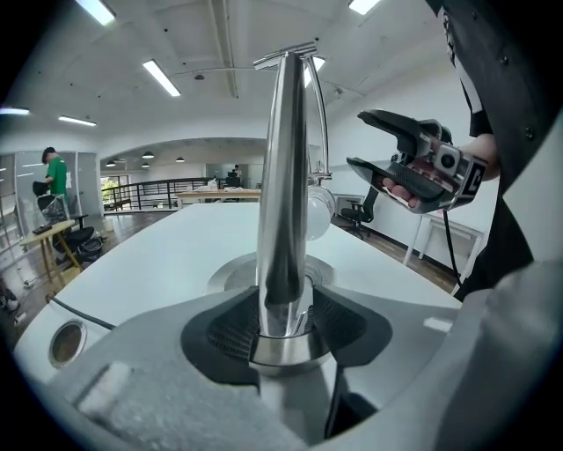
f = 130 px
So how far away from us is the point at (187, 125) in this picture (centimeters)? Answer: ~283 cm
camera-to-point at (376, 236) minus camera-to-point at (195, 291) (centimeters)? Answer: ~217 cm
Say the depth of the point at (259, 112). Report lengths in centimeters. Answer: ~314 cm
